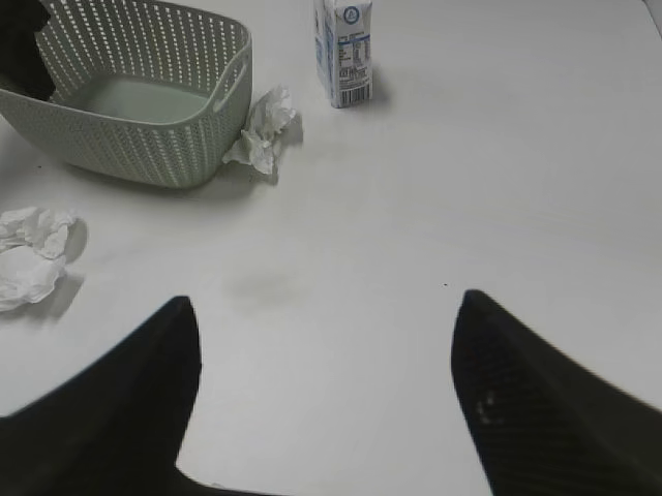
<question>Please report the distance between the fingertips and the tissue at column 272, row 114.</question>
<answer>370 mm, roughly.</answer>
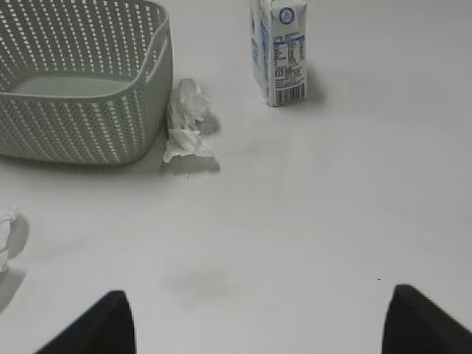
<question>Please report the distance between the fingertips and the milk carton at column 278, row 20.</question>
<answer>369 mm, roughly.</answer>
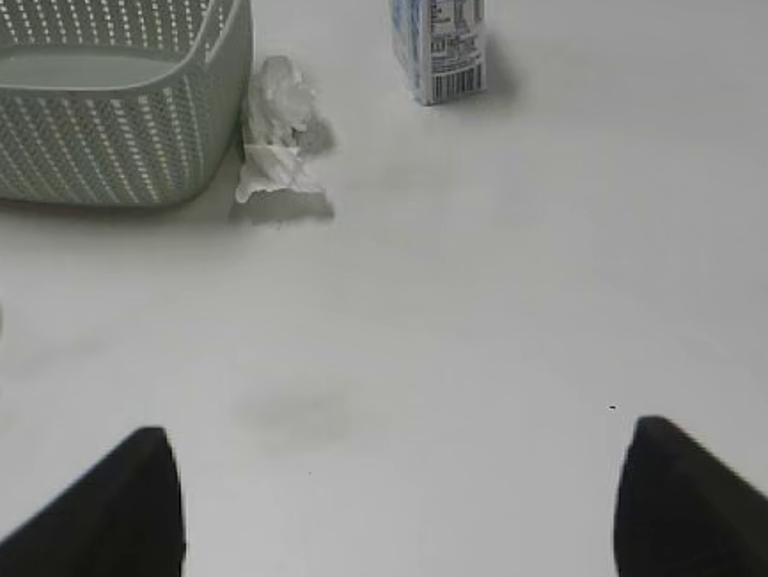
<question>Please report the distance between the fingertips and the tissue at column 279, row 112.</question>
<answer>378 mm, roughly.</answer>
